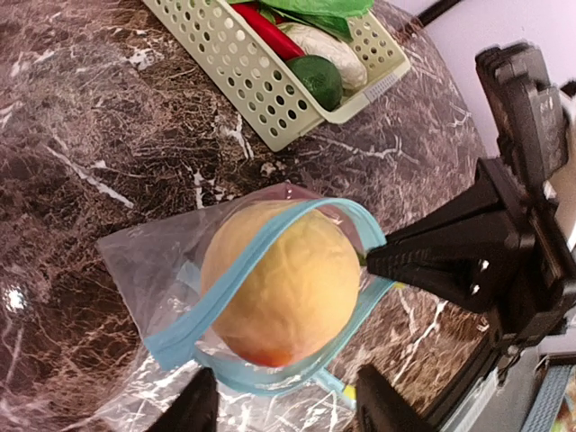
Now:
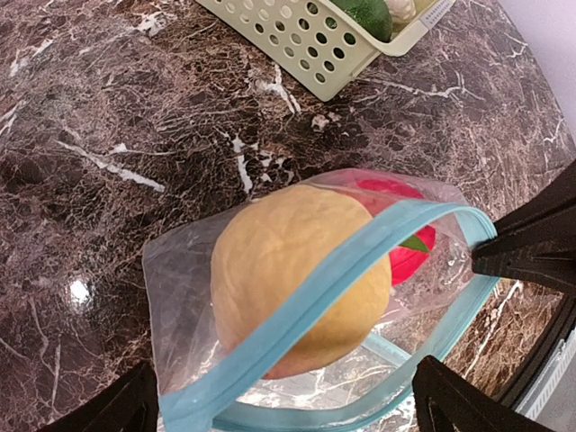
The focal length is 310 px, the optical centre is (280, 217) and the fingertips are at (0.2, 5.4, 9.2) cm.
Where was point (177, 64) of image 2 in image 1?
[158, 100]
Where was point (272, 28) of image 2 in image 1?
[241, 84]
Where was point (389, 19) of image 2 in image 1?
[339, 89]
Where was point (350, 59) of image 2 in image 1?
[300, 121]
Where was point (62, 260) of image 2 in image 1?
[36, 252]
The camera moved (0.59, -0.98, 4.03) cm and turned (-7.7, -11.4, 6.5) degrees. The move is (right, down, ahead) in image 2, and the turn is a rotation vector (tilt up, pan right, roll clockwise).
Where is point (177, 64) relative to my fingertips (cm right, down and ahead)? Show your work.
Match in image 1: (158, 100)
Lens distortion: too large to triangulate
Depth ~ 19.9 cm
Right of the camera ~ -7.5 cm
Down from the camera ~ -11.2 cm
From the fingertips = (right, down, depth) - fingertips = (-7.5, -11.2, 19.9) - (0.2, 5.4, 9.2) = (-7.7, -16.6, 10.7) cm
Between the fingers? no
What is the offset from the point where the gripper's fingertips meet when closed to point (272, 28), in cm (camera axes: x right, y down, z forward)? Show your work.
Match in image 1: (241, 84)
Lens distortion: too large to triangulate
Depth ~ 18.9 cm
Right of the camera ~ -0.6 cm
Down from the camera ~ -13.2 cm
From the fingertips = (right, down, depth) - fingertips = (-0.6, -13.2, 18.9) - (0.2, 5.4, 9.2) = (-0.8, -18.6, 9.7) cm
Between the fingers? no
